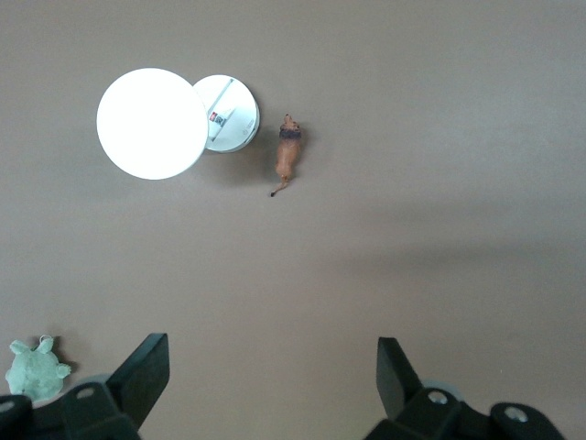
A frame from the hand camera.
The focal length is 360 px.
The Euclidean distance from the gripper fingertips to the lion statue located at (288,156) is 16.3in.
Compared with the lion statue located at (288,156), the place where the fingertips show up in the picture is lower.
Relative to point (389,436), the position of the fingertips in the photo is higher.
